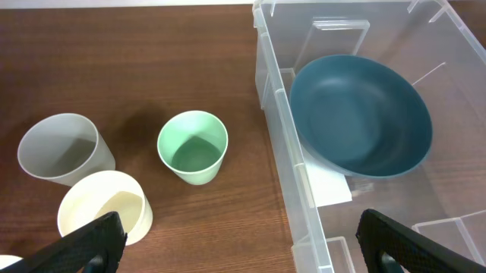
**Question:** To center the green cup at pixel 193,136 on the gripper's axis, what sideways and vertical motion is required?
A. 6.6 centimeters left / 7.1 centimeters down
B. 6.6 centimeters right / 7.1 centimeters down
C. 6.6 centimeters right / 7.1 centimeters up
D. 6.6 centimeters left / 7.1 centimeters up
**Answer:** A.

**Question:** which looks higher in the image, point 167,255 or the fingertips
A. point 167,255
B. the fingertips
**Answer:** B.

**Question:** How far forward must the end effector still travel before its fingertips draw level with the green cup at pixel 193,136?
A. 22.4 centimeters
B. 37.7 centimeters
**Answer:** A.

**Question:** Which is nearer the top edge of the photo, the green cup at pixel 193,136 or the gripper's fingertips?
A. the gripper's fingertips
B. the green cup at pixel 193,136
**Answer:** B.

